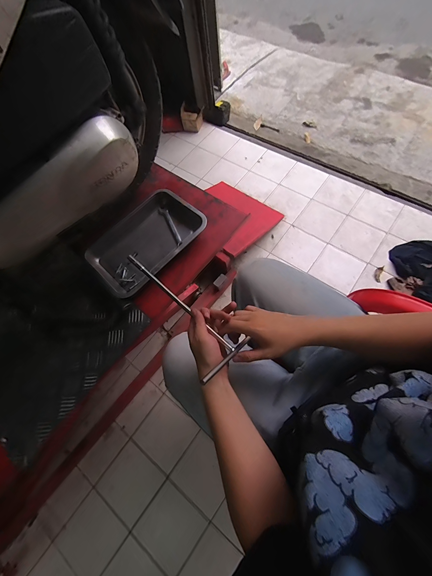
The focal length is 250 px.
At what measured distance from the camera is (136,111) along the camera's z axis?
524mm

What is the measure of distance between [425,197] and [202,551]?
6.140ft

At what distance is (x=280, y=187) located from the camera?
4.623 ft

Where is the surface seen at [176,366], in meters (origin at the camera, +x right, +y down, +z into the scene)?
(-0.096, 0.189, 0.600)

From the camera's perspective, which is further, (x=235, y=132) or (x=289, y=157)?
(x=235, y=132)

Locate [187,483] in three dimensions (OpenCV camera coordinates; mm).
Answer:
(-106, 729, 927)

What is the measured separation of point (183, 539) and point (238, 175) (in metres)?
1.695

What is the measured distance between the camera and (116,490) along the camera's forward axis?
93.1cm

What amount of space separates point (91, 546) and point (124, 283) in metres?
0.965

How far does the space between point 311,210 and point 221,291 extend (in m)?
0.676

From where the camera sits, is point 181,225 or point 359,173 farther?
point 359,173

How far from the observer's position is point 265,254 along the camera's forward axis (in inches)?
49.00

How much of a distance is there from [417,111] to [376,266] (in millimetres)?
1336

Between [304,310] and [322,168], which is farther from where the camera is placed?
[322,168]

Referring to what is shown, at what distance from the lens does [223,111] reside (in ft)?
5.470

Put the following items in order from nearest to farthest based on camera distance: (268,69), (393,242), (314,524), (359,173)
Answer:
(314,524) → (393,242) → (359,173) → (268,69)

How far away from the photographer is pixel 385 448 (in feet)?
0.888

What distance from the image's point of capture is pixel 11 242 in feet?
1.309

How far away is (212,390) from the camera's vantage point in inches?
16.41

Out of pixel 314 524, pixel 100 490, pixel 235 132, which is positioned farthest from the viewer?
pixel 235 132

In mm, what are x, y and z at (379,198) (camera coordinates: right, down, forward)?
(861, -471, 1311)

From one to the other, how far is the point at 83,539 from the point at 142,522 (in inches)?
8.34

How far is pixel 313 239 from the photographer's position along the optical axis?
1.245 m
